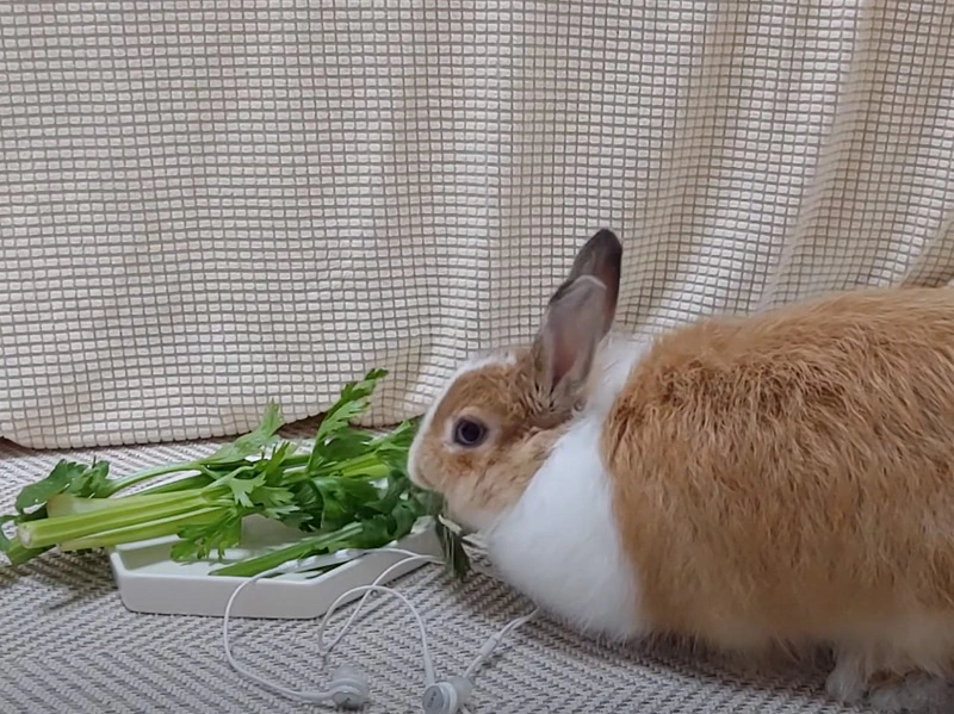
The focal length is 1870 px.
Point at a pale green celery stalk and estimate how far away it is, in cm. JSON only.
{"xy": [156, 507], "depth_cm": 79.0}
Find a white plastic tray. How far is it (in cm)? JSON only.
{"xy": [262, 595], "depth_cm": 76.9}
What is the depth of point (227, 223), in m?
0.881
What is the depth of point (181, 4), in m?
0.837
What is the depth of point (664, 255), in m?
0.924
